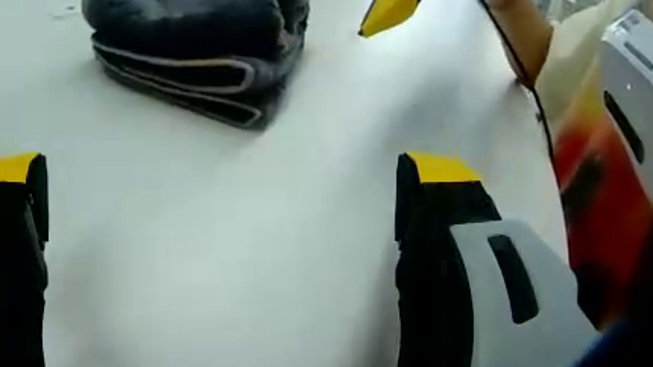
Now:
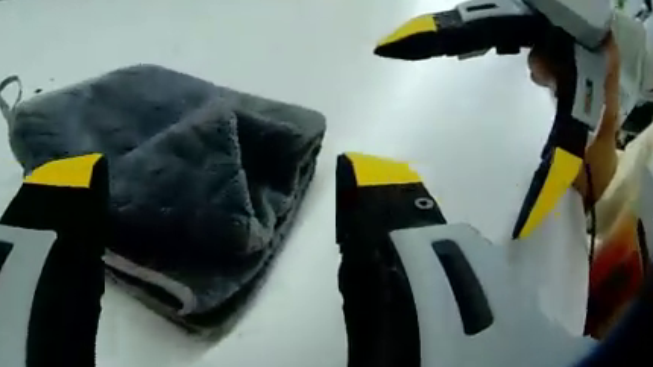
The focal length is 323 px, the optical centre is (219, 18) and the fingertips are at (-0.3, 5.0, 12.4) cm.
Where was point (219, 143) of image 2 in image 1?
out of view
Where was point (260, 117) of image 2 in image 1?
out of view
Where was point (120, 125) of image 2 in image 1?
out of view
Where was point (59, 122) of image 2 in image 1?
out of view
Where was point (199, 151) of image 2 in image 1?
out of view
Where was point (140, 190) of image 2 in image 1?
[207, 7]
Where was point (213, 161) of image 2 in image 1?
out of view
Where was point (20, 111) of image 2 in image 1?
out of view
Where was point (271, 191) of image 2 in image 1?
[284, 21]
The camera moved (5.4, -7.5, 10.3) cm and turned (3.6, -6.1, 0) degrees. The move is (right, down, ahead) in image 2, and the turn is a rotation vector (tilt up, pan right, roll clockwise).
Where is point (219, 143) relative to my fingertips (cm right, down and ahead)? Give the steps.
In image 1: out of view, so can't triangulate
Estimated depth ≈ 14.2 cm
Right of the camera ≈ 0.0 cm
Down from the camera ≈ 5.8 cm
Offset = (right, down, depth) − fingertips = (0.0, 5.8, 14.2) − (-0.3, 5.0, 12.4) = (0.3, 0.8, 1.8) cm
Between the fingers? no
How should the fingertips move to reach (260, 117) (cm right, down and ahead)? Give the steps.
In image 1: out of view, so can't triangulate
Estimated depth ≈ 18.0 cm
Right of the camera ≈ 2.4 cm
Down from the camera ≈ 5.8 cm
Offset = (right, down, depth) − fingertips = (2.4, 5.8, 18.0) − (-0.3, 5.0, 12.4) = (2.7, 0.8, 5.6) cm
Between the fingers? no
